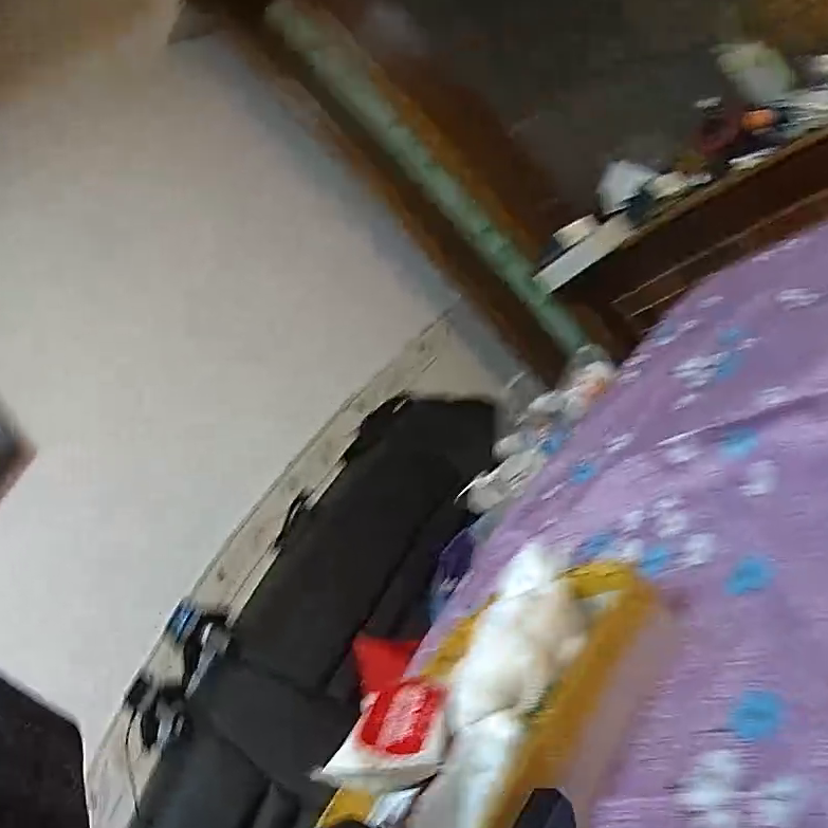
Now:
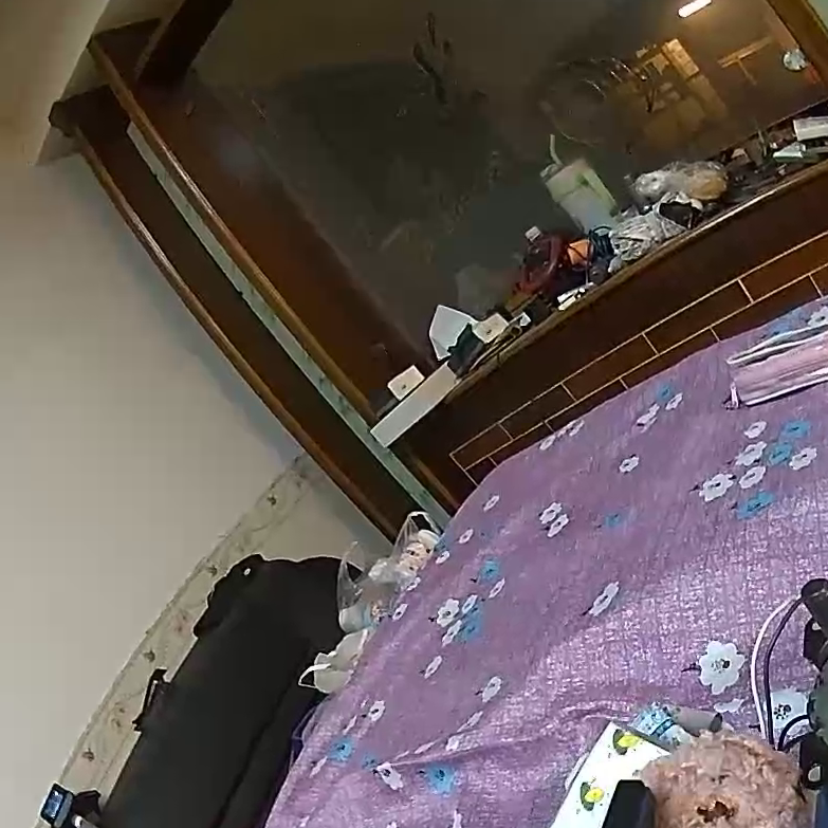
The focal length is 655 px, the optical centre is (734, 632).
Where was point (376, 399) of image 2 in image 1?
[545, 246]
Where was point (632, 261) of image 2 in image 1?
[814, 130]
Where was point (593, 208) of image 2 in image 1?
[768, 84]
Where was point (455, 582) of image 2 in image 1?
[692, 349]
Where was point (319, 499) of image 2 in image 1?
[467, 349]
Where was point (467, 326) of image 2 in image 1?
[645, 181]
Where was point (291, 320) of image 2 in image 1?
[457, 173]
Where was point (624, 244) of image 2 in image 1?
[806, 115]
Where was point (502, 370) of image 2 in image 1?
[678, 222]
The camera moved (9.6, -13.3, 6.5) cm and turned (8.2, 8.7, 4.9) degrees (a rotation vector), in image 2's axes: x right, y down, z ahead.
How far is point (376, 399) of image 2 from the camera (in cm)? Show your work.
Same point in image 1: (545, 246)
Lens distortion: too large to triangulate
Depth by eye ≈ 127.6 cm
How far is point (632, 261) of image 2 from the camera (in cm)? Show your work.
Same point in image 1: (814, 130)
Lens distortion: too large to triangulate
Depth by eye ≈ 97.5 cm
